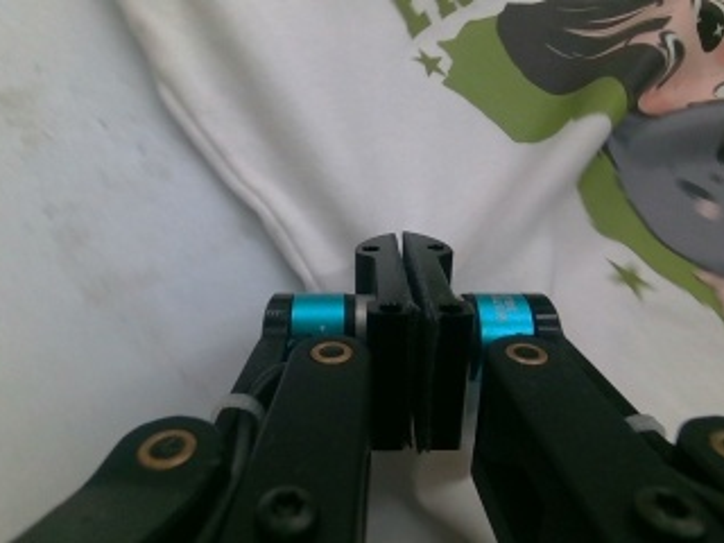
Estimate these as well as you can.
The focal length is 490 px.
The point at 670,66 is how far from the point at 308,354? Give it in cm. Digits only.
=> 18.7
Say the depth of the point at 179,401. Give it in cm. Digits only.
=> 10.1
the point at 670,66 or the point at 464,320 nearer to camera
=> point at 464,320
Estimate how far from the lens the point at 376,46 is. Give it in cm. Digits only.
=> 17.0
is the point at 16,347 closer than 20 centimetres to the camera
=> yes
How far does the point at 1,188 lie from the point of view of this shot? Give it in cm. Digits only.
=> 11.9
